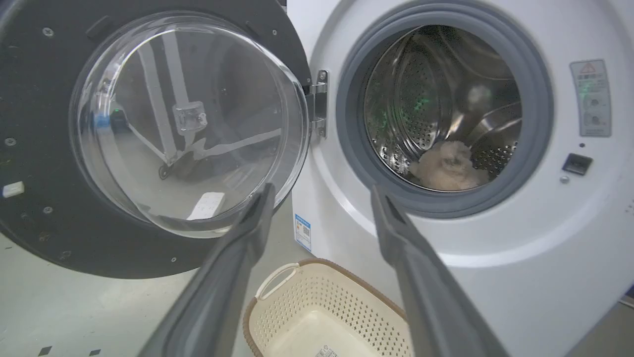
[request] Find the distance between the metal hinge at [319, 104] and the spot at pixel [385, 12].
1) 0.414 m 2) 1.683 m 3) 0.206 m 4) 0.835 m
[reply] 3
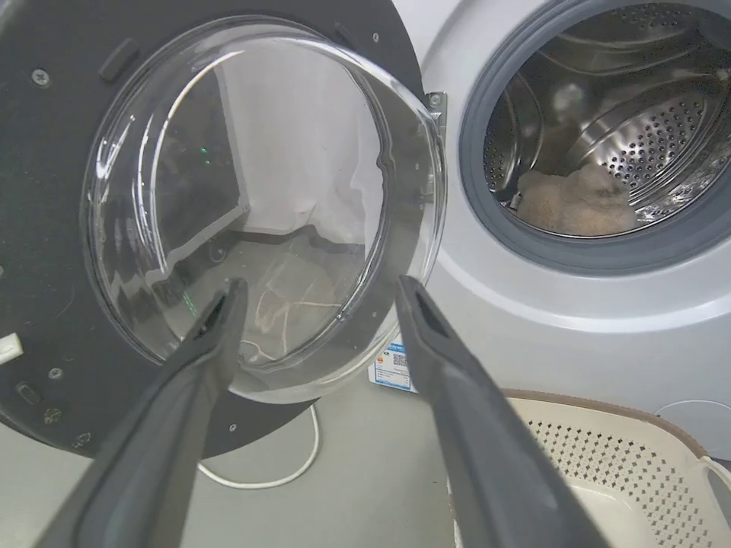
[request] Find the distance between the cream basket at [608, 457] and the spot at pixel [528, 105].
1) 0.931 m 2) 0.639 m 3) 1.357 m 4) 0.439 m
[reply] 2
